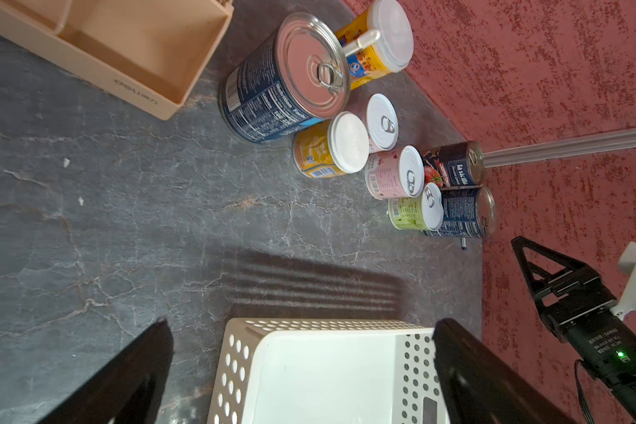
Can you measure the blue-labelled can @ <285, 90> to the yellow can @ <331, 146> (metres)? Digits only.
0.099
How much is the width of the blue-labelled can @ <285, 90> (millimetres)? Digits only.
79
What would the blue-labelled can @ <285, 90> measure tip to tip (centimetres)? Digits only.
13.0
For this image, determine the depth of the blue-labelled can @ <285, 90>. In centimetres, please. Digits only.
21.6
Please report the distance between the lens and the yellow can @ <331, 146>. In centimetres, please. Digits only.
29.9
